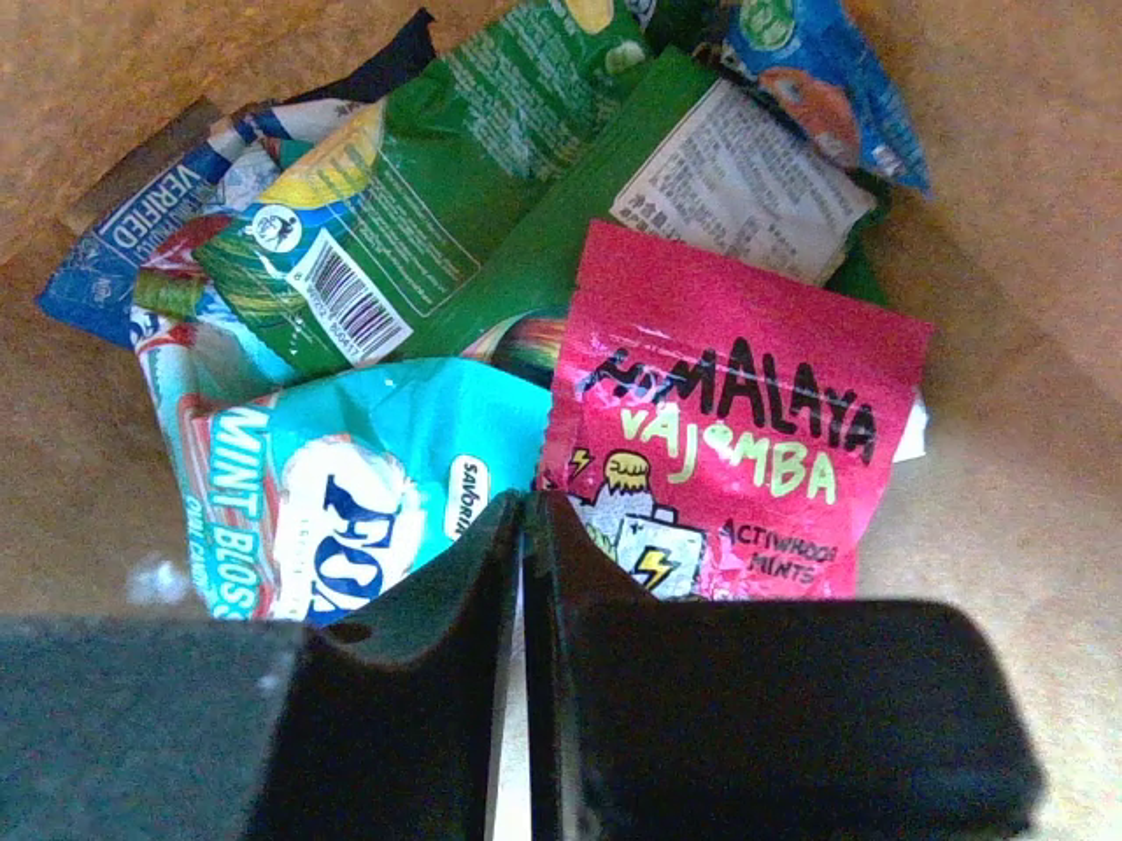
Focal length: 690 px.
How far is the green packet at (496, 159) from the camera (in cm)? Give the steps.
Physical size ≈ 13.7 cm
Opposite edges: (266, 344), (644, 42)
Apparent size = √((644 - 266)² + (344 - 42)²) = 484 px
Depth = focal length × physical size / apparent size = 690 × 13.7 / 484 = 19.5 cm
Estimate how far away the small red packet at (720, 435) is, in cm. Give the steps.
Physical size ≈ 8.4 cm
Opposite edges: (553, 385), (885, 485)
Apparent size = √((885 - 553)² + (485 - 385)²) = 347 px
Depth = focal length × physical size / apparent size = 690 × 8.4 / 347 = 16.7 cm
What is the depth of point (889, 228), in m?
0.225
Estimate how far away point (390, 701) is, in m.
0.047
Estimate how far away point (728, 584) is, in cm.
16.6
